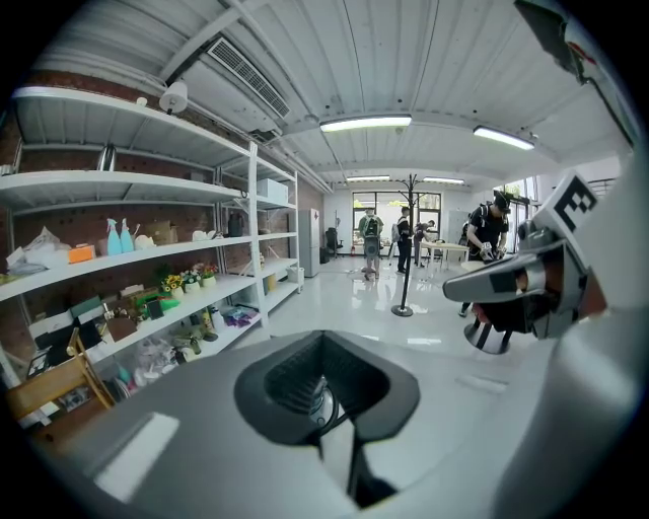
depth separation the spot at pixel <272, 122> to the spot at pixel <258, 151>	0.6 meters
the spot at pixel <386, 144>/the spot at pixel <331, 190> farther from lens	the spot at pixel <331, 190>
the spot at pixel <184, 281> depth from viewpoint	0.9 meters
